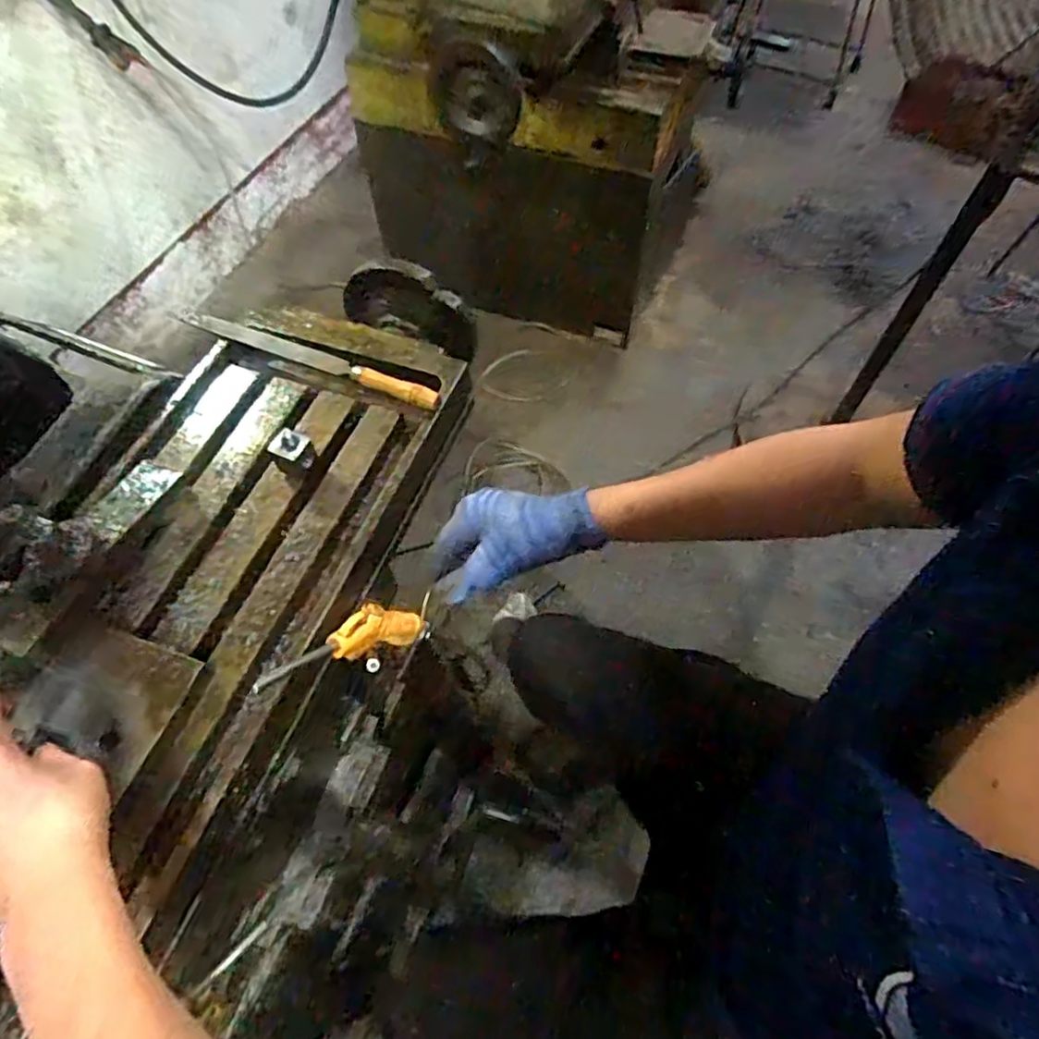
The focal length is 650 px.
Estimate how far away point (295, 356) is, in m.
0.604
